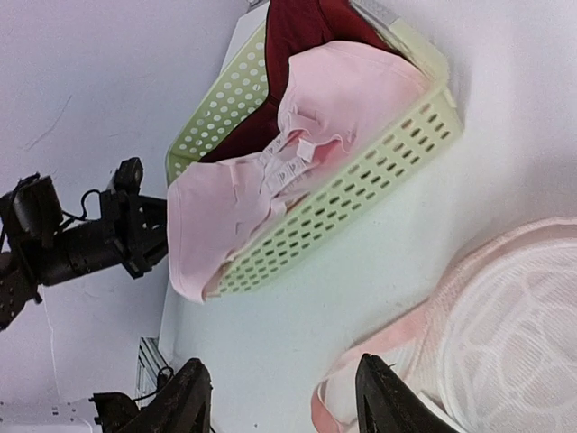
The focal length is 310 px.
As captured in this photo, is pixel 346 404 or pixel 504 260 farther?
pixel 346 404

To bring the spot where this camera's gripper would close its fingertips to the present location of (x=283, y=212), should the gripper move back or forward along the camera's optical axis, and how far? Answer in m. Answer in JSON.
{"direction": "forward", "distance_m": 0.128}

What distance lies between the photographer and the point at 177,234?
270 millimetres

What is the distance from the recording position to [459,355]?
177mm

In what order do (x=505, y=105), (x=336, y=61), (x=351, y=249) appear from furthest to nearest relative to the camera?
(x=351, y=249)
(x=336, y=61)
(x=505, y=105)

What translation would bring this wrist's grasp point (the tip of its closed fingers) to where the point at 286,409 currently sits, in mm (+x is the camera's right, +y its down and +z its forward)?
(4, 155, 197)

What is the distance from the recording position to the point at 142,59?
459 mm

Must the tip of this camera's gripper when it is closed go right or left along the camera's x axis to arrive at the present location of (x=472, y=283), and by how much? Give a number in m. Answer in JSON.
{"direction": "right", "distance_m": 0.117}

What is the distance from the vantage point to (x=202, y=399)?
0.087 meters

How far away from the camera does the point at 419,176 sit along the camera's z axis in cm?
22.9

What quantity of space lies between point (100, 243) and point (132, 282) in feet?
0.927

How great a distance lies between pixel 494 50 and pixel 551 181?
115 mm

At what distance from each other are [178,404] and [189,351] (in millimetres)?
456

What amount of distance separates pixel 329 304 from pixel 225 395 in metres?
0.227

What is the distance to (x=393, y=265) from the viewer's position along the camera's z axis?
235 millimetres

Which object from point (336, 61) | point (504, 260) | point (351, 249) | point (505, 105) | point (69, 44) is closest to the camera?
point (504, 260)

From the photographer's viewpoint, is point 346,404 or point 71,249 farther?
point 71,249

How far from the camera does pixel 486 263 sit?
0.521ft

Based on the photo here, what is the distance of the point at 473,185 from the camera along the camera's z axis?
0.193 meters

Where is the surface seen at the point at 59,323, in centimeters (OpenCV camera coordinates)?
(-41.1, 19.6, 44.9)

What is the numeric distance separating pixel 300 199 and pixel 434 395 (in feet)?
0.579

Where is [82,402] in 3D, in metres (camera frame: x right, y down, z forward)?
(-0.303, 0.281, 0.343)

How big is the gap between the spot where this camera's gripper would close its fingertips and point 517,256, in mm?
153

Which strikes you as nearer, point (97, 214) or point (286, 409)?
point (286, 409)

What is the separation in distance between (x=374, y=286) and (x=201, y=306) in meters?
0.300

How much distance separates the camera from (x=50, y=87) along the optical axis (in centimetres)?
37.2

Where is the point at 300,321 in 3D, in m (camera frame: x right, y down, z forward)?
(0.018, 0.104, 0.299)
